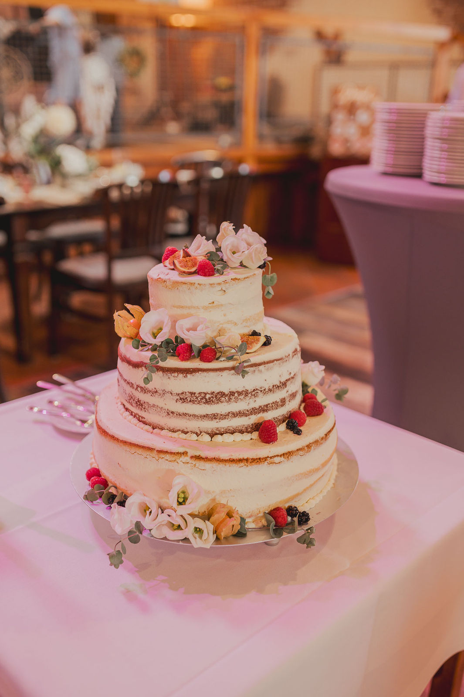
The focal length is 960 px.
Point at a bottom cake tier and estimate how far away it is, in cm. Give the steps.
Position in the image: (217, 463)
Edges: (93, 449), (333, 476)
Apparent size = sqrt((333 - 93)^2 + (476 - 449)^2) = 242 px
True size: about 28.6 cm
Distance = focal length * true size / apparent size = 960 * 28.6 / 242 = 113.5 cm
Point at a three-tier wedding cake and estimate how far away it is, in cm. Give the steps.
Position in the image: (215, 390)
Edges: (187, 250), (248, 526)
Apparent size = sqrt((248 - 187)^2 + (526 - 250)^2) = 283 px
True size: about 33.4 cm
Distance = focal length * true size / apparent size = 960 * 33.4 / 283 = 113.3 cm
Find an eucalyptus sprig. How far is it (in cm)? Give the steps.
Position in the image: (290, 531)
Edges: (266, 522), (315, 540)
Apparent size = sqrt((315 - 266)^2 + (540 - 522)^2) = 52 px
True size: about 6.0 cm
Distance = focal length * true size / apparent size = 960 * 6.0 / 52 = 110.8 cm
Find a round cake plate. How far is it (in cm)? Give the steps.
Position in the image: (254, 534)
Edges: (72, 484), (348, 496)
Apparent size = sqrt((348 - 72)^2 + (496 - 484)^2) = 276 px
True size: about 34.7 cm
Distance = focal length * true size / apparent size = 960 * 34.7 / 276 = 120.7 cm
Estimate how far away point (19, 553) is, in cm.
113.1
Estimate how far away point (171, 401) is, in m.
1.133
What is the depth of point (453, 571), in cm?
122.0
